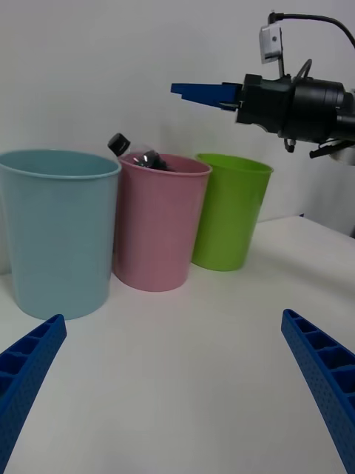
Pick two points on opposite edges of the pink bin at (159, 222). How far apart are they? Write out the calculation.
Actual size ≈ 25.2 cm
Edges: (155, 291), (166, 154)
Size in pixels = √((166 - 155)² + (291 - 154)²) = 137 px
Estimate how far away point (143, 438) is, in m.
0.276
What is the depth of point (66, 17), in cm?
42.2
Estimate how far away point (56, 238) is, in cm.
35.9
